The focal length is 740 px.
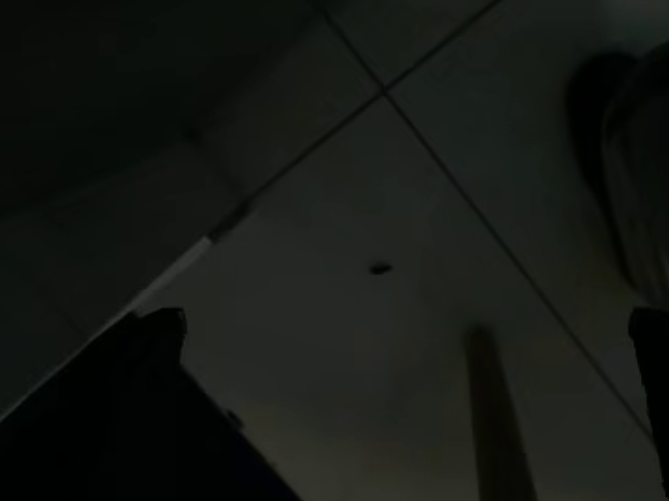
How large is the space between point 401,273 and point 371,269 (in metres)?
0.026

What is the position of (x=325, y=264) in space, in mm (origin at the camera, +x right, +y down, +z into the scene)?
(-7, 12, 642)

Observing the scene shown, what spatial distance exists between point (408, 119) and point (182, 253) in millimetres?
213

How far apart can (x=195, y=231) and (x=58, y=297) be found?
0.187m

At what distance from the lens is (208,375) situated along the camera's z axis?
2.243ft

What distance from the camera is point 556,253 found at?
2.000ft

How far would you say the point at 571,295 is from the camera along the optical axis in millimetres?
618

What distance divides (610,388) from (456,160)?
0.789 feet

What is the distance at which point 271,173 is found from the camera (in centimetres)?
62.3

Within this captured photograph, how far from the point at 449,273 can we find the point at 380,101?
156 mm

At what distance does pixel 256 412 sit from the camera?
2.262 ft

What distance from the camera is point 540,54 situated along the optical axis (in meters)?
0.561

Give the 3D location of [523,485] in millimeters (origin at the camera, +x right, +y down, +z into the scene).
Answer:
(113, 140, 438)

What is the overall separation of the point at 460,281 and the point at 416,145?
0.122m

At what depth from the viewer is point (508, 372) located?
0.646 meters

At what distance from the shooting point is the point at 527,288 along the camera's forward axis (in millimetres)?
622

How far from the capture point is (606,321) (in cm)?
61.9

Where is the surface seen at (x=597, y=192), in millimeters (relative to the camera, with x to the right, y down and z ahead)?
(211, -47, 588)
